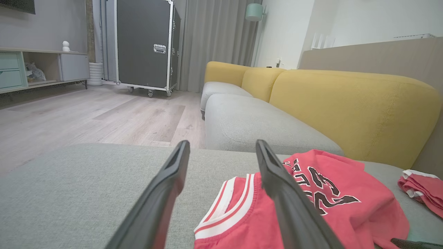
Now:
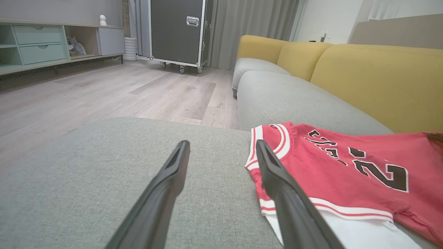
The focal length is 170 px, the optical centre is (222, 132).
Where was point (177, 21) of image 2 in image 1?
[144, 49]
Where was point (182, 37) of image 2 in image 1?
[150, 63]
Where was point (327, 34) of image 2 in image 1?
[281, 61]
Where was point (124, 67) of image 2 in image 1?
[88, 93]
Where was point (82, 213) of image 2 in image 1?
[46, 227]
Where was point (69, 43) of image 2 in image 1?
[27, 69]
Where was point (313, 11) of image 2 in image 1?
[268, 41]
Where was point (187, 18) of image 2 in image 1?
[154, 45]
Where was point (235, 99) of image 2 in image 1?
[203, 120]
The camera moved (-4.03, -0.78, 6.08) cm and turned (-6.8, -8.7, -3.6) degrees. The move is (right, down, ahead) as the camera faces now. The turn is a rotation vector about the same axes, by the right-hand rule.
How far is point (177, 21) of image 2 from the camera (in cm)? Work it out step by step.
In image 1: (144, 49)
Lens distortion: small
Corrected for the turn = (144, 49) rotated by (6.8, 8.7, 3.6) degrees = (175, 24)
Shift in y = 24 - 21 = 3 px, too small to triangulate
Depth by eye ~ 214.8 cm
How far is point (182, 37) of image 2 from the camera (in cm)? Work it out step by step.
In image 1: (150, 63)
Lens distortion: small
Corrected for the turn = (150, 63) rotated by (6.8, 8.7, 3.6) degrees = (181, 39)
Shift in y = 39 - 37 = 2 px, too small to triangulate
Depth by eye ~ 223.2 cm
